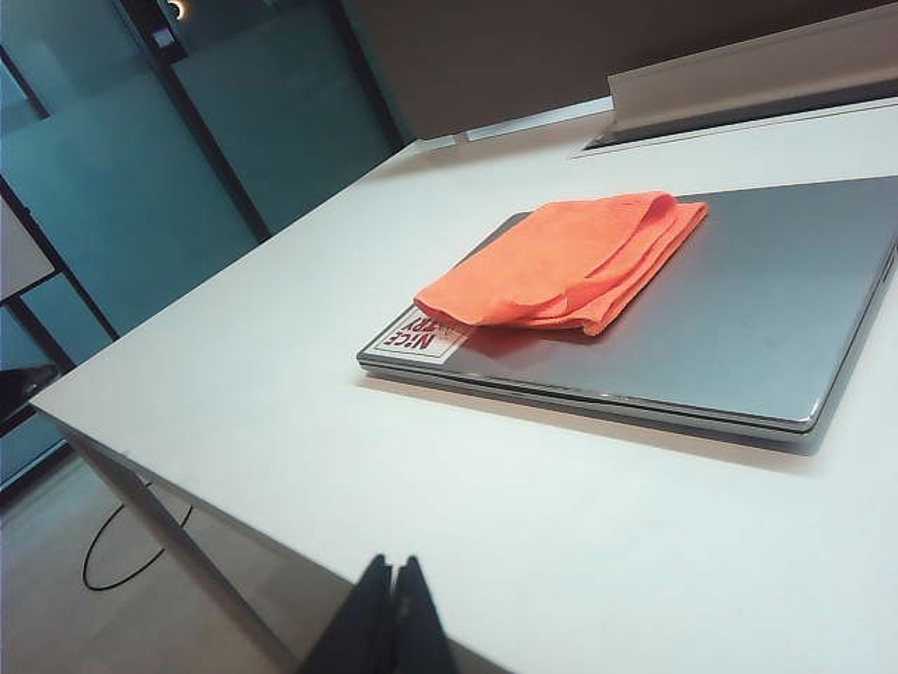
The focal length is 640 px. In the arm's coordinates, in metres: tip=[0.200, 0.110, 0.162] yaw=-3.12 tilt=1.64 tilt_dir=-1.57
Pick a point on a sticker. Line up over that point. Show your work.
Sticker: at (416, 337)
Spot straight below the gripper: below the image
Gap right in the image ≈ -0.080 m
Gap up in the image ≈ 0.352 m
Image right, in the arm's axes = (cos(yaw), sin(yaw)) = (cos(-3.12), sin(-3.12)) = (-1.000, -0.022)
Image up, in the arm's axes = (-sin(yaw), cos(yaw)) = (0.022, -1.000)
Move = gap right × image right + gap up × image up = -0.080 × (-1.000, -0.022) + 0.352 × (0.022, -1.000) = (0.088, -0.350) m
Goal = tip + move = (0.200, 0.110) + (0.088, -0.350) = (0.288, -0.240) m
Length of the move = √(0.088² + (-0.350)²) = 0.361 m
Lined up to begin with (within 0.02 m)? 0.361 ≥ 0.02, so no
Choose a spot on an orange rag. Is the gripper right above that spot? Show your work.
Orange rag: at (575, 260)
Spot straight below the gripper: below the image
Gap right in the image ≈ 0.049 m
Gap up in the image ≈ 0.347 m
Image right, in the arm's axes = (cos(yaw), sin(yaw)) = (cos(-3.12), sin(-3.12)) = (-1.000, -0.022)
Image up, in the arm's axes = (-sin(yaw), cos(yaw)) = (0.022, -1.000)
Move = gap right × image right + gap up × image up = 0.049 × (-1.000, -0.022) + 0.347 × (0.022, -1.000) = (-0.041, -0.348) m
Goal = tip + move = (0.200, 0.110) + (-0.041, -0.348) = (0.159, -0.238) m
Length of the move = √((-0.041)² + (-0.348)²) = 0.350 m
Lined up (within 0.02 m)? 0.350 ≥ 0.02, so no
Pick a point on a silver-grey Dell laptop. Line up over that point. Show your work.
Silver-grey Dell laptop: at (734, 344)
Spot straight below the gripper: below the image
Gap right in the image ≈ 0.107 m
Gap up in the image ≈ 0.220 m
Image right, in the arm's axes = (cos(yaw), sin(yaw)) = (cos(-3.12), sin(-3.12)) = (-1.000, -0.022)
Image up, in the arm's axes = (-sin(yaw), cos(yaw)) = (0.022, -1.000)
Move = gap right × image right + gap up × image up = 0.107 × (-1.000, -0.022) + 0.220 × (0.022, -1.000) = (-0.102, -0.222) m
Goal = tip + move = (0.200, 0.110) + (-0.102, -0.222) = (0.098, -0.112) m
Length of the move = √((-0.102)² + (-0.222)²) = 0.244 m
Lined up to begin with (within 0.02 m)? 0.244 ≥ 0.02, so no
